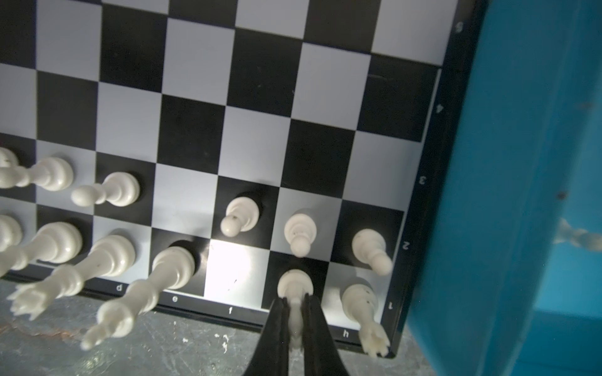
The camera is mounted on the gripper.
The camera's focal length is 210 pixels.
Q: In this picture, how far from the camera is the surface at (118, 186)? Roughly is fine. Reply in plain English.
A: Along the camera's viewing axis, the surface at (118, 186) is 10 centimeters out.
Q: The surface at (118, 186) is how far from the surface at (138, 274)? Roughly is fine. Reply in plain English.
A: In the real scene, the surface at (138, 274) and the surface at (118, 186) are separated by 5 centimeters, point to point.
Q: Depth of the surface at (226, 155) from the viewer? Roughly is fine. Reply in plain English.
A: The surface at (226, 155) lies at roughly 10 centimeters from the camera.
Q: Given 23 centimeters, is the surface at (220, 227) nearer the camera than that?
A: yep
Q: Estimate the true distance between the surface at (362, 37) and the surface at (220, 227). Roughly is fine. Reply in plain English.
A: The surface at (362, 37) and the surface at (220, 227) sit about 11 centimeters from each other.
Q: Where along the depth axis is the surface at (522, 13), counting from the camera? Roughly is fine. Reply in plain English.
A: The distance between the lens and the surface at (522, 13) is 8 centimeters.
